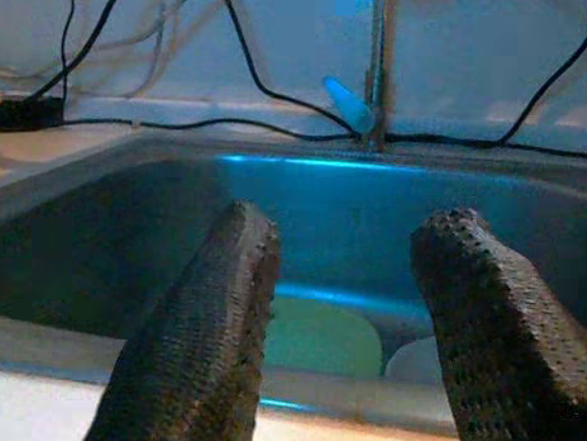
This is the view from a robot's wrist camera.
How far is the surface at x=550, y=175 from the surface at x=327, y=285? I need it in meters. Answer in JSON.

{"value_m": 0.26}

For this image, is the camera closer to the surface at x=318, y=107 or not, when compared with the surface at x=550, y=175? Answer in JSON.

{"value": false}

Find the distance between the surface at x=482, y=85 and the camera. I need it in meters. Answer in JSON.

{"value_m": 0.56}

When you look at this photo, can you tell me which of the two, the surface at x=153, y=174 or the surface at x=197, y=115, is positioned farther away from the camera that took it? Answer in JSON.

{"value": "surface at x=197, y=115"}

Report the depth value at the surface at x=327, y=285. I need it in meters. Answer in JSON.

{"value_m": 0.58}

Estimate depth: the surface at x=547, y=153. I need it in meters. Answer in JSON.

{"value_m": 0.56}

